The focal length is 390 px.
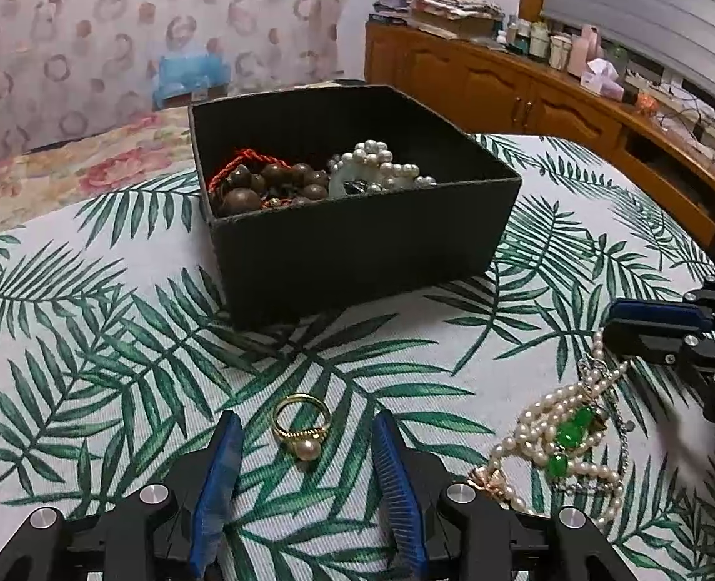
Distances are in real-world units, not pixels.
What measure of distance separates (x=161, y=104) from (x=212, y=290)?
1.833 m

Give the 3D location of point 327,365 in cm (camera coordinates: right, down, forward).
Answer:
(-1.1, 2.9, 14.5)

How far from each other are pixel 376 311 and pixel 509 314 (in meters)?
0.065

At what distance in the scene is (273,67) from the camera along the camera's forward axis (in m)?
1.752

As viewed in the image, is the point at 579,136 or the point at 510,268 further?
the point at 579,136

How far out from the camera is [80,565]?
49mm

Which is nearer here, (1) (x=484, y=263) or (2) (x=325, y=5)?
(1) (x=484, y=263)

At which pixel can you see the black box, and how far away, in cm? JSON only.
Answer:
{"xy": [359, 250], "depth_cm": 14.2}

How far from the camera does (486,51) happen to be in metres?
1.262

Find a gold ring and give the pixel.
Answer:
(302, 423)

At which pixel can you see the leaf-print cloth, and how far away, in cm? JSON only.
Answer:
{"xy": [59, 400], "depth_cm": 11.6}

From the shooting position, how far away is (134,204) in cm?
21.1

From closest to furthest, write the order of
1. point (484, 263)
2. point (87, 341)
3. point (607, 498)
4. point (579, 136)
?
point (607, 498), point (87, 341), point (484, 263), point (579, 136)

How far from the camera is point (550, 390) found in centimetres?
14.5

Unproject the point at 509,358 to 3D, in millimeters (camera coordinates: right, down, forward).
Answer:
(66, 28, 156)

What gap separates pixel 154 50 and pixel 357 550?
2.054m

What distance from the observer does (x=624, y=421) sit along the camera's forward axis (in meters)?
0.137

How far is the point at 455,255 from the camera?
169 mm

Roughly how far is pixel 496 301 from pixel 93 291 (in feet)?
0.654

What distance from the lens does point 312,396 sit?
0.133 meters
